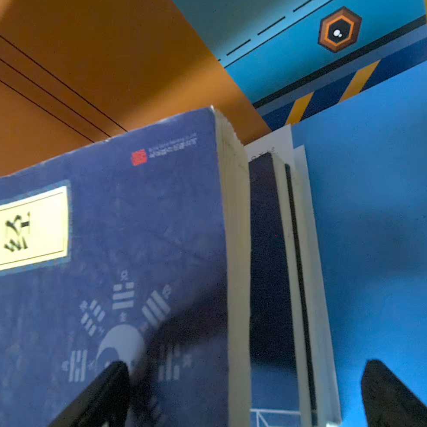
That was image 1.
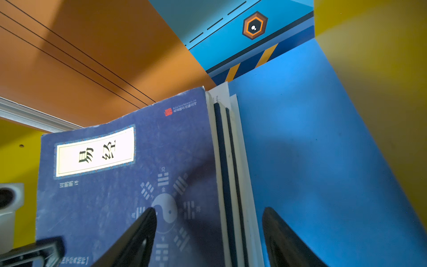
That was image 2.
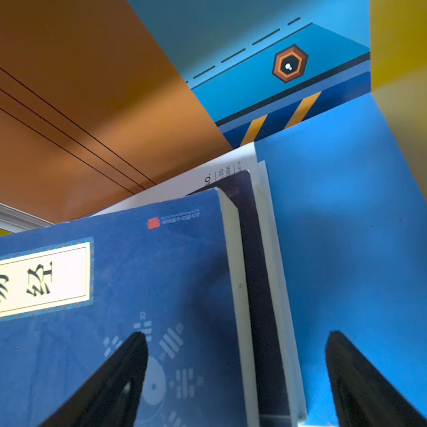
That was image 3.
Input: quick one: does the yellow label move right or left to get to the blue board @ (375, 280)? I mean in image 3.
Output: Right.
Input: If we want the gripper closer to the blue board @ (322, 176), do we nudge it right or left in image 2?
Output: Right.
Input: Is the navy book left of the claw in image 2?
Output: Yes.
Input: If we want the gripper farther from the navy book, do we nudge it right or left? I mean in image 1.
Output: Right.
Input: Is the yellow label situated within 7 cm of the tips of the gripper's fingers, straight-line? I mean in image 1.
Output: No.
